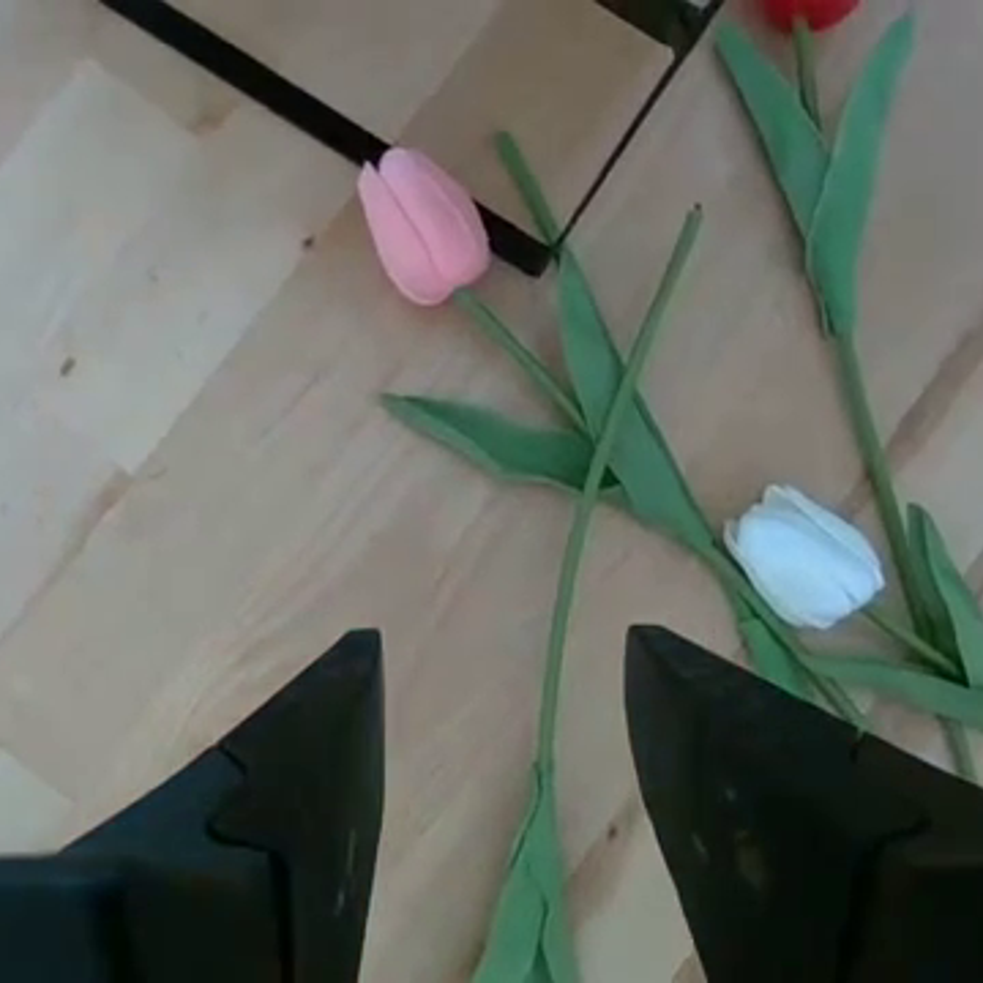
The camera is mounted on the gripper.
(1) From the camera's view, does putting your hand on the left side of the pink tulip at [424, 225] and pushing move the pink tulip at [424, 225] toward the white tulip at [806, 558]?
Solution: yes
(2) Sliding a ruler held flat across the picture from its top edge downward, which of the pink tulip at [424, 225] or the white tulip at [806, 558] does the ruler reach first?
Solution: the pink tulip
(3) Filling the blank in 'the pink tulip at [424, 225] is to the ___ of the white tulip at [806, 558]', which word makes it false, left or right?
Solution: right
(4) Suppose you tipped the photo onto its side so its top edge faced right. Which of the white tulip at [806, 558] or the pink tulip at [424, 225] would sit nearer the right edge?
Solution: the pink tulip
